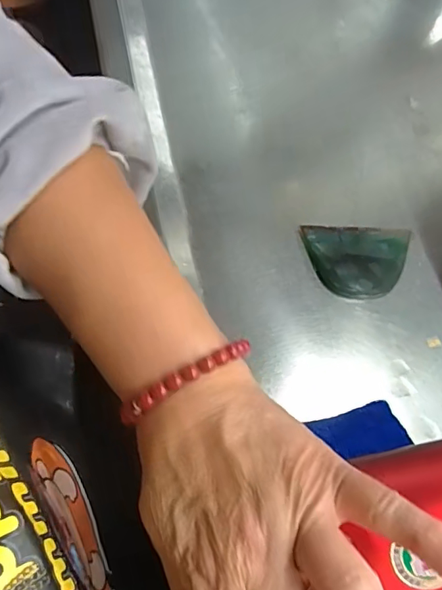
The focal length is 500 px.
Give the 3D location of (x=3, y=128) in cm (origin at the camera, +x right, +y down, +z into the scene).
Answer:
(-8.9, -6.5, 22.0)

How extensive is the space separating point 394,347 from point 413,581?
0.675ft

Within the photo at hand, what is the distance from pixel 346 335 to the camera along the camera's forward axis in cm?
36.6

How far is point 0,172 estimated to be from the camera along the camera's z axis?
8.50 inches

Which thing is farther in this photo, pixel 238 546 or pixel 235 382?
pixel 235 382

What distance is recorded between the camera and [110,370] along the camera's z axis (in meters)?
0.220

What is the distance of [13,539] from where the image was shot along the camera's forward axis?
18.2cm

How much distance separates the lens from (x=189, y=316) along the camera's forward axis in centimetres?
22.2

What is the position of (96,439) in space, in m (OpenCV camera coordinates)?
(-0.118, 0.138, 0.456)

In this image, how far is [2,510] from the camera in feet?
0.603

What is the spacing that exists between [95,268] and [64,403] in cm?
28.1

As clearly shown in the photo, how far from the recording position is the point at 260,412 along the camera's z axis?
0.210m

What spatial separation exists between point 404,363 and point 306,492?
21.0cm

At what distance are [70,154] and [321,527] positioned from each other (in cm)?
17.9

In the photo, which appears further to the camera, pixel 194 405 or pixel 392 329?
pixel 392 329

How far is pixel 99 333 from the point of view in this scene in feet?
0.726

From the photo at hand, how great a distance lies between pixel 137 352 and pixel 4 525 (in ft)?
0.285

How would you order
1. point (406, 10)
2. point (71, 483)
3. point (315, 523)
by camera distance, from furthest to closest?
1. point (406, 10)
2. point (71, 483)
3. point (315, 523)

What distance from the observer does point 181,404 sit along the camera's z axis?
8.18 inches

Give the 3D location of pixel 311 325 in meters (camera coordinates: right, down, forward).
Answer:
(0.065, 0.024, 0.365)

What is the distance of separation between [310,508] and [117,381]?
0.099m

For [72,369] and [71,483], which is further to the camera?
[72,369]

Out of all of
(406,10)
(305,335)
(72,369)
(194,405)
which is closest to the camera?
(194,405)
